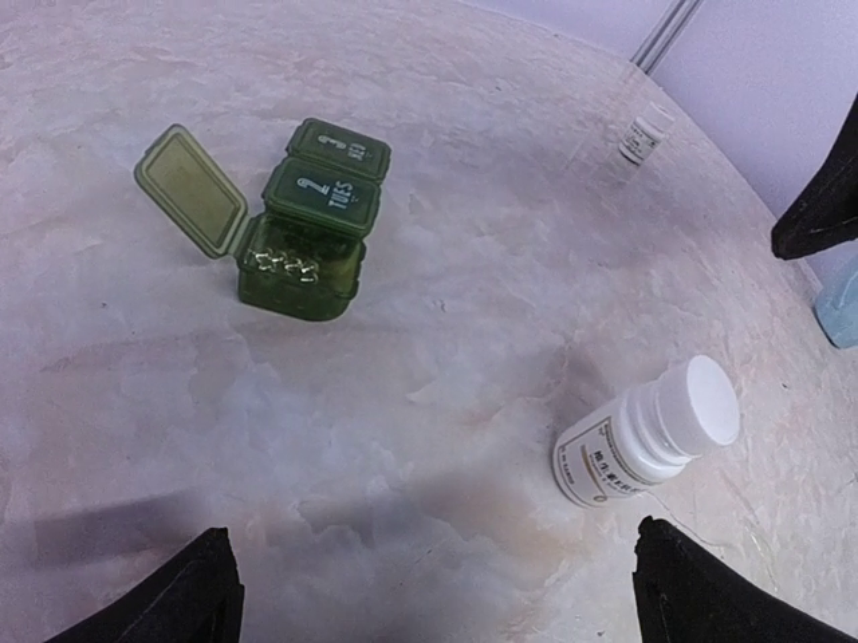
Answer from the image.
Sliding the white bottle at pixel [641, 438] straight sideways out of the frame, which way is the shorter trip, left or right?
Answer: right
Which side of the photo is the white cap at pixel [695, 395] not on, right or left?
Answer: left
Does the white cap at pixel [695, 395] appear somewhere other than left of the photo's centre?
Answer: yes
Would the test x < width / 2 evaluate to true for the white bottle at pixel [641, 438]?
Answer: no
